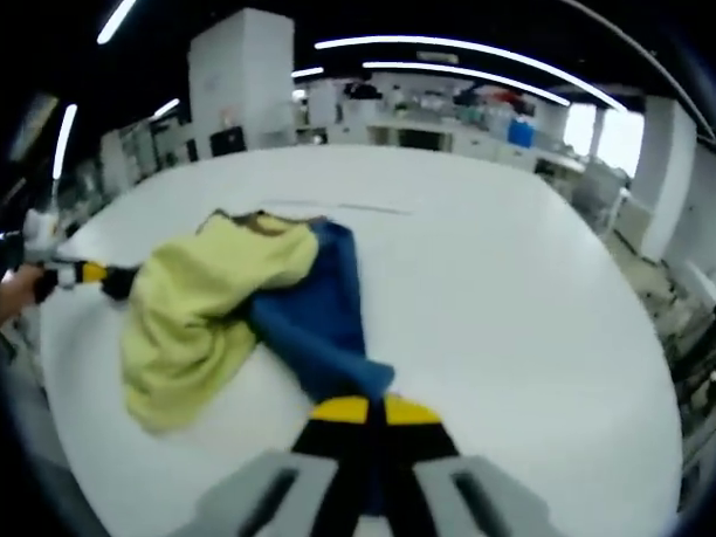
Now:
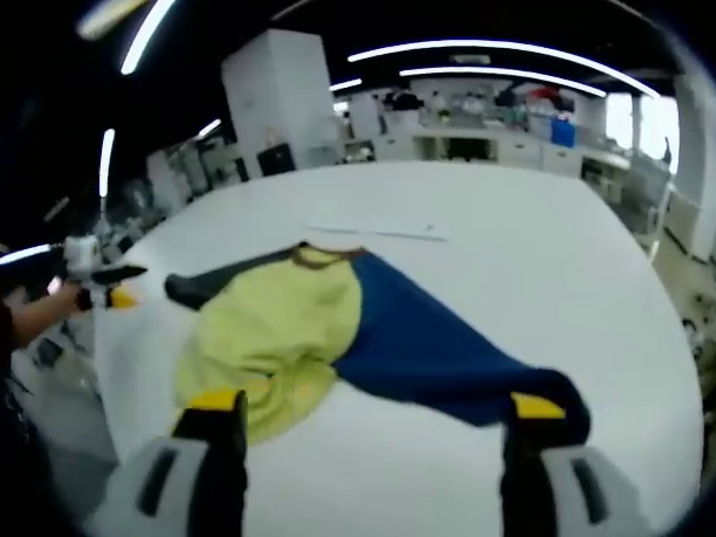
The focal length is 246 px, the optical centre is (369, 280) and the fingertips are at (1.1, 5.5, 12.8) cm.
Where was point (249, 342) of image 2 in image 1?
[194, 293]
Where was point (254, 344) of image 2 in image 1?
[198, 295]
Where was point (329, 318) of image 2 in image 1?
[281, 272]
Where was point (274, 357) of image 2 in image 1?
[215, 307]
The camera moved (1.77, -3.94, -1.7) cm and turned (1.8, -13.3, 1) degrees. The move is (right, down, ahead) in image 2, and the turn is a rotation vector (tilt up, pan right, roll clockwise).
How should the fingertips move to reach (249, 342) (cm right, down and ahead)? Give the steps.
Match in image 1: (194, 293)
Lens distortion: too large to triangulate
Depth by eye ≈ 21.9 cm
Right of the camera ≈ -11.9 cm
Down from the camera ≈ 6.2 cm
Offset = (right, down, depth) − fingertips = (-11.9, 6.2, 21.9) − (1.1, 5.5, 12.8) = (-13.0, 0.7, 9.1) cm
Between the fingers? no
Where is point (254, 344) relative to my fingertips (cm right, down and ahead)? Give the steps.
Match in image 1: (198, 295)
Lens distortion: too large to triangulate
Depth by eye ≈ 21.9 cm
Right of the camera ≈ -11.4 cm
Down from the camera ≈ 6.4 cm
Offset = (right, down, depth) − fingertips = (-11.4, 6.4, 21.9) − (1.1, 5.5, 12.8) = (-12.5, 0.9, 9.1) cm
Between the fingers? no
